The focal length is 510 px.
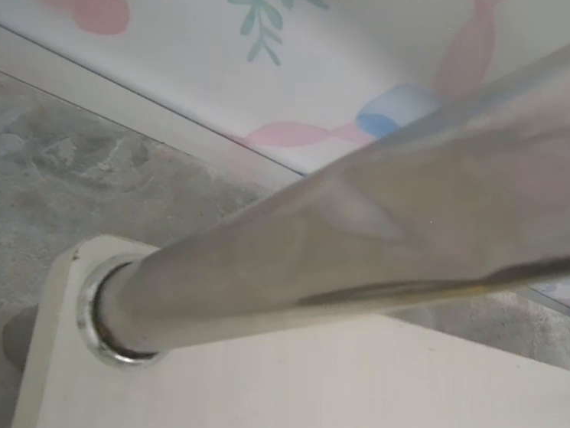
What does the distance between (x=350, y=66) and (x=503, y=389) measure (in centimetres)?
19.2

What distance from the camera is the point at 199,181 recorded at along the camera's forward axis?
0.907 feet

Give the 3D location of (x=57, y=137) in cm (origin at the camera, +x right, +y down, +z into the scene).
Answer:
(-9.3, -3.0, 23.3)

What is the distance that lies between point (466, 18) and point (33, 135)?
195 millimetres

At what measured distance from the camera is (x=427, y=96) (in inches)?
11.17

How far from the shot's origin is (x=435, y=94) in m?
0.281

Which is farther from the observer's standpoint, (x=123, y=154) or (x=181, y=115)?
(x=181, y=115)

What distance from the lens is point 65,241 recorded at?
0.222 metres

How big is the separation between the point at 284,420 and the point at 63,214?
0.391 feet

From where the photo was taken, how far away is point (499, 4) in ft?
0.736

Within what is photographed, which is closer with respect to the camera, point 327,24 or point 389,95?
point 327,24

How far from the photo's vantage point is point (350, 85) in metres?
0.279

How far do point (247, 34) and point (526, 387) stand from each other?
25.2cm

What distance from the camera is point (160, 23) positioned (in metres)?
0.244

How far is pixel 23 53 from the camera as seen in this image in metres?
0.238

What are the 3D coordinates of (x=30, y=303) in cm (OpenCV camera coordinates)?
(-9.2, 3.1, 20.8)

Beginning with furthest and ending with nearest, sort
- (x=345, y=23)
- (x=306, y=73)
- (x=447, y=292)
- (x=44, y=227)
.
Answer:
(x=306, y=73) > (x=345, y=23) > (x=44, y=227) > (x=447, y=292)
